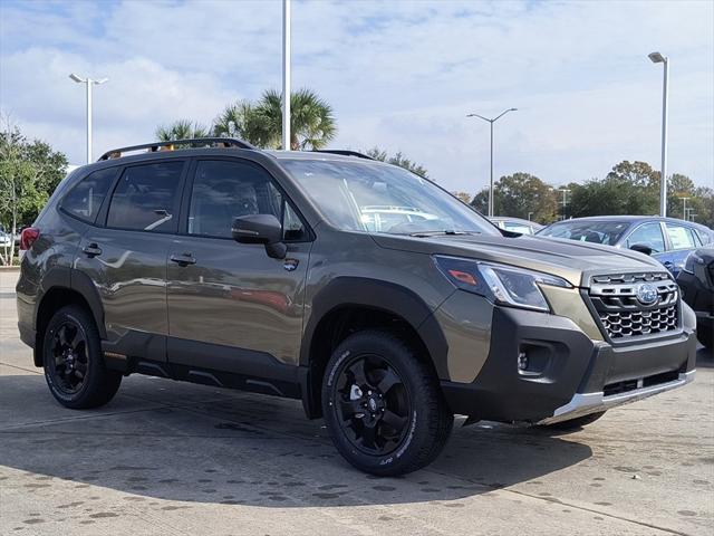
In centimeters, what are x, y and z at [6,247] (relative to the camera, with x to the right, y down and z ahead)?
(-1353, -80, 3312)

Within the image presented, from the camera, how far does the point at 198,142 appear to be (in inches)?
241

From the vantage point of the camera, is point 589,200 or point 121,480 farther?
point 589,200

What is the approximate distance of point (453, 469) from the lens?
5.00m

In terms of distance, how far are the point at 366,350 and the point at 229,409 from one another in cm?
242

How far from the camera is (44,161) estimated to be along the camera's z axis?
39.3m

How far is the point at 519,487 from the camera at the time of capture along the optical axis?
15.2 feet

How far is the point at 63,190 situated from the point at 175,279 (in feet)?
6.29

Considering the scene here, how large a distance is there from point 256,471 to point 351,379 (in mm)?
786

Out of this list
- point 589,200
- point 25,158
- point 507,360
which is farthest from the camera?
point 589,200

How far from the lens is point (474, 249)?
14.7ft

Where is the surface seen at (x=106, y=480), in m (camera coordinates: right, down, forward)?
(-1.39, 1.18, 4.76)

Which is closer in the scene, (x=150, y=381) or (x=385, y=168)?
(x=385, y=168)

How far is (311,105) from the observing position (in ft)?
84.3

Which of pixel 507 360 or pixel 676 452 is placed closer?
pixel 507 360

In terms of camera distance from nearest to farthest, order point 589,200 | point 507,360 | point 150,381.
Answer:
point 507,360
point 150,381
point 589,200

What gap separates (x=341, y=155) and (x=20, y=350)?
18.7 ft

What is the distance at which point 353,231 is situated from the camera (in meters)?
4.95

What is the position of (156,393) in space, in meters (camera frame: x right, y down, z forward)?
(-1.73, 1.08, 7.40)

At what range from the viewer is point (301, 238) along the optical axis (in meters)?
5.10

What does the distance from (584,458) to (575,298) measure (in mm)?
1376

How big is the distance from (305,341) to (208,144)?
2069mm

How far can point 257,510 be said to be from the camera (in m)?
4.23
